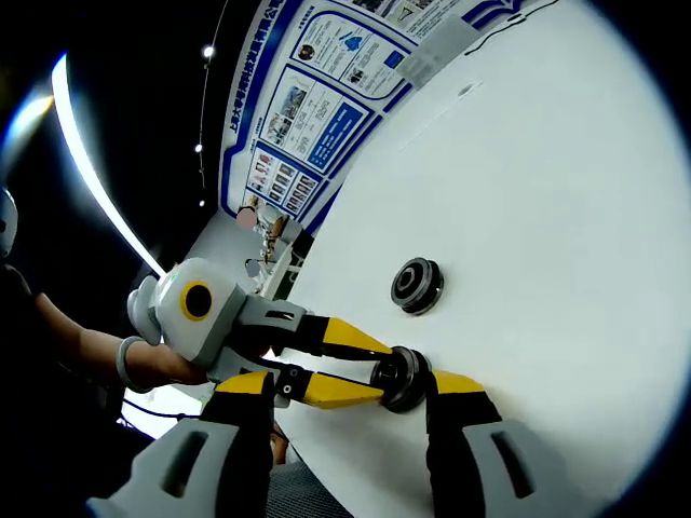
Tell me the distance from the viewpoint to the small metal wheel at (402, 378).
12.3 centimetres.
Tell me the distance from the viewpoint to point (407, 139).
46.2 centimetres.
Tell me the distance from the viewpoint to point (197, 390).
292.0 centimetres.
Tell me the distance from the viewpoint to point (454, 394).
7.5 centimetres.
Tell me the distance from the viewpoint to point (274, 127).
230.2 centimetres.
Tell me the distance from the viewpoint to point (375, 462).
11.4 centimetres.
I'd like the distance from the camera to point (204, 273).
13.8 centimetres.
